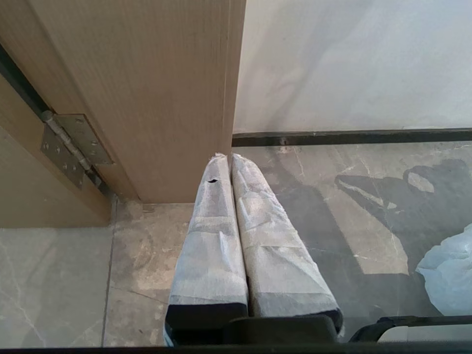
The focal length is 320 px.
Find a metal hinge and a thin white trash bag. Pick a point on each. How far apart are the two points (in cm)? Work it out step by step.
Metal hinge: pixel (73, 149), depth: about 51.9 cm
Thin white trash bag: pixel (466, 267), depth: about 57.8 cm
Offset across the image: about 71.8 cm
Depth offset = 57.8 - 51.9 = 5.9 cm
Total distance = sqrt(offset across the image^2 + depth offset^2) = sqrt(71.8^2 + 5.9^2) = 72.0 cm
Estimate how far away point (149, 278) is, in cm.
67.5
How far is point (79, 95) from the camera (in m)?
0.40
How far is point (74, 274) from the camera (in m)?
0.67
